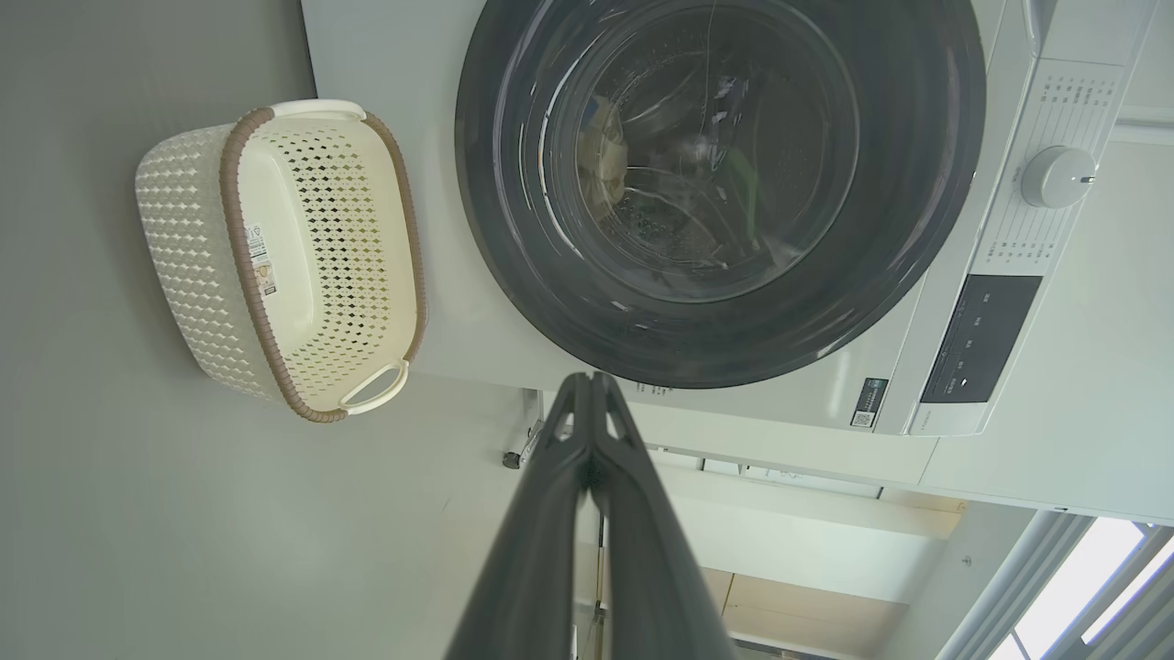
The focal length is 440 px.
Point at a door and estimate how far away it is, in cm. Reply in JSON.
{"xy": [514, 274], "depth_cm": 47.0}
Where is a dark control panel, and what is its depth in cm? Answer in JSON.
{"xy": [981, 339], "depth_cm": 44.7}
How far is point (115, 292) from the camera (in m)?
0.34
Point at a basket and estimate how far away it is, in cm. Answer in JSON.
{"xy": [192, 265], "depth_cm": 31.4}
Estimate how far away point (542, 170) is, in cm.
47.2
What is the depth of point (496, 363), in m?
0.57
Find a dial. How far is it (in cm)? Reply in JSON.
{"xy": [1055, 175], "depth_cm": 37.4}
